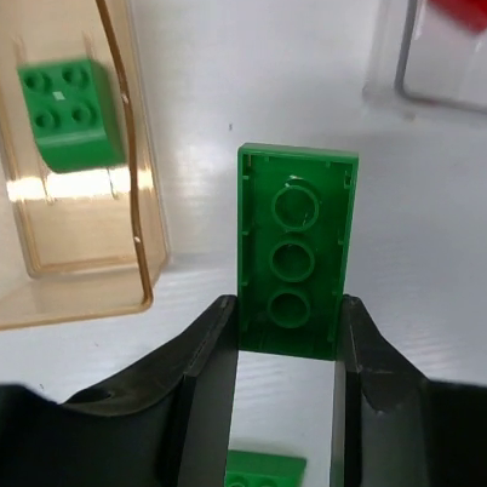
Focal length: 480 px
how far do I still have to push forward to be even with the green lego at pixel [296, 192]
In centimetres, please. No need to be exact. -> 2 cm.
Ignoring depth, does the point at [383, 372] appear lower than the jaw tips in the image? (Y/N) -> Y.
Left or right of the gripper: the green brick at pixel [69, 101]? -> Left.
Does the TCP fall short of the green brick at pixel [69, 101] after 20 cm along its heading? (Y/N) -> N.
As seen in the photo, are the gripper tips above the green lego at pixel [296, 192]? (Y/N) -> N.
